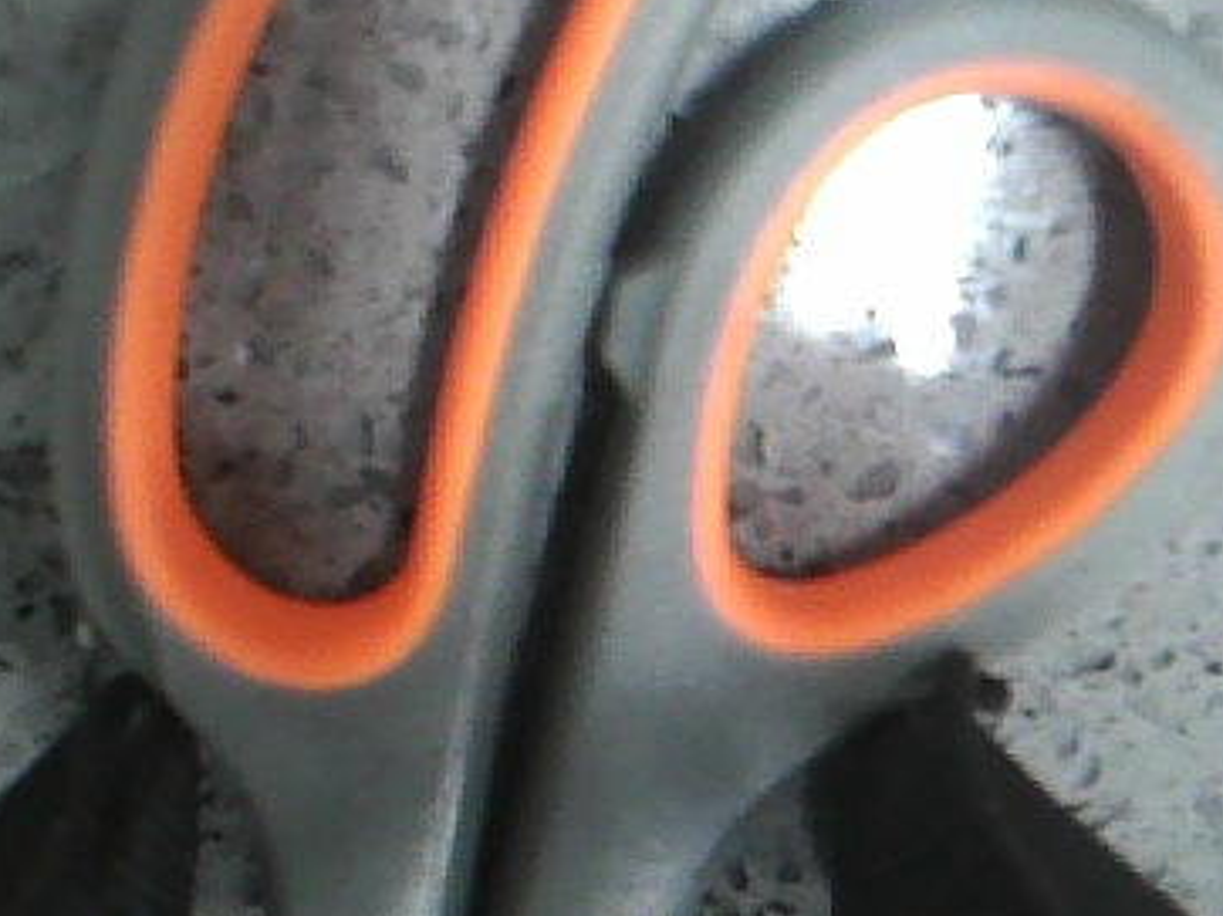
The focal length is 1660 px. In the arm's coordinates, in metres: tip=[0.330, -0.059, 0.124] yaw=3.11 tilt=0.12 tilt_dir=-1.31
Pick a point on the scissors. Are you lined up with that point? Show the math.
Scissors: at (488, 863)
Going straight down, the gripper lands at: (517, 785)
Error right in the picture ≈ -0.002 m
Error up in the picture ≈ -0.008 m
Picture right, in the arm's axes = (cos(yaw), sin(yaw)) = (cos(3.11), sin(3.11)) = (-1.000, 0.032)
Picture up, in the arm's axes = (-sin(yaw), cos(yaw)) = (-0.032, -1.000)
Move = error right * picture right + error up * picture up = -0.002 * (-1.000, 0.032) + (-0.008) * (-0.032, -1.000) = (0.002, 0.008) m
Target = tip + move = (0.330, -0.059) + (0.002, 0.008) = (0.332, -0.051) m
Distance to move = sqrt(0.002^2 + 0.008^2) = 0.008 m
Lined up (within 0.02 m)? 0.008 < 0.02, so yes
